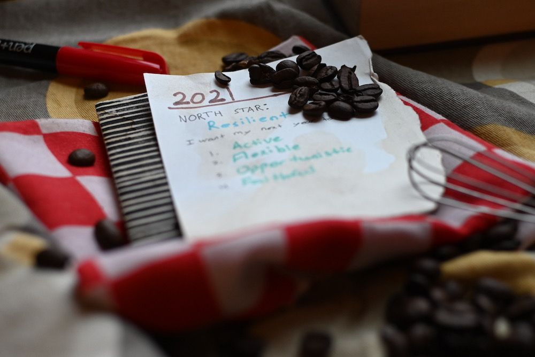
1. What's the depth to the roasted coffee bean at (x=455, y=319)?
22.8 centimetres
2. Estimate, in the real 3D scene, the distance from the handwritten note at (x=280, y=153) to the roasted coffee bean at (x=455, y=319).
8.6 centimetres
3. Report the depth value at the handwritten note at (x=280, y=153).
27.3 centimetres
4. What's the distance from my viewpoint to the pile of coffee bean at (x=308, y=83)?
29.7 centimetres
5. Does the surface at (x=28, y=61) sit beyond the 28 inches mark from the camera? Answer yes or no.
no
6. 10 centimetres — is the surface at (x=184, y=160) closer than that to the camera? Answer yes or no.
no
